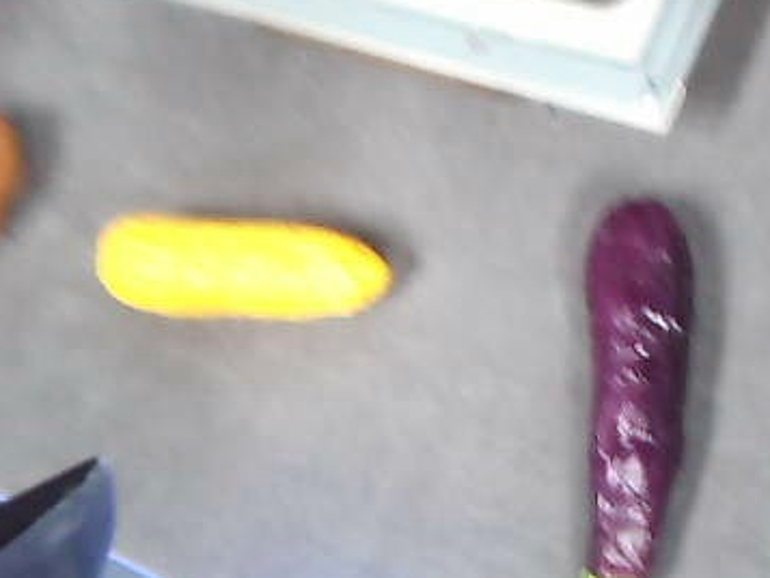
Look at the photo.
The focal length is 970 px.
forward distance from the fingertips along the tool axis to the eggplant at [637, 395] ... 0.206 m
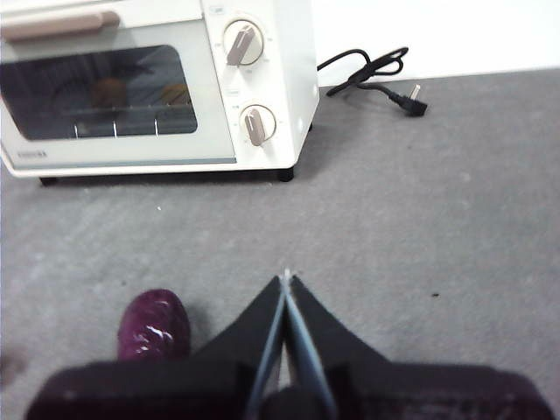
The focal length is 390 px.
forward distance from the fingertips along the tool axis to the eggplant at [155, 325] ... 0.085 m
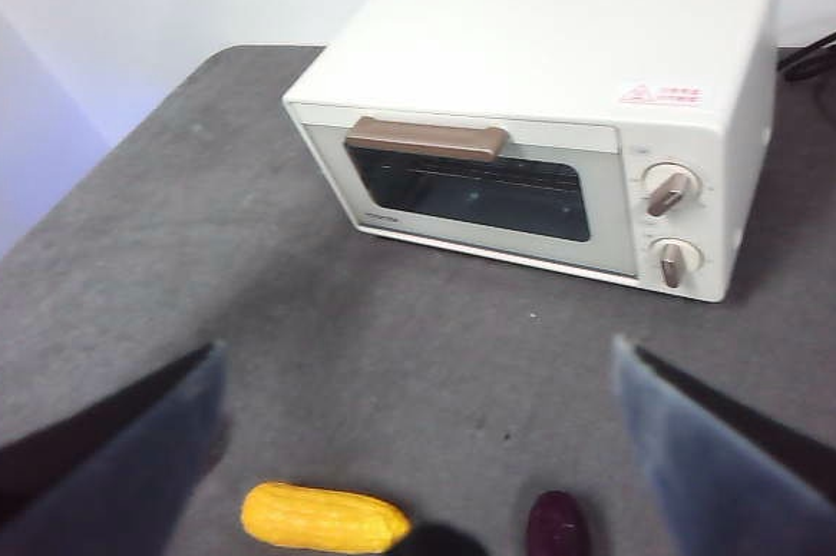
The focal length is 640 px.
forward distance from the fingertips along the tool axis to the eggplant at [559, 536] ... 0.201 m
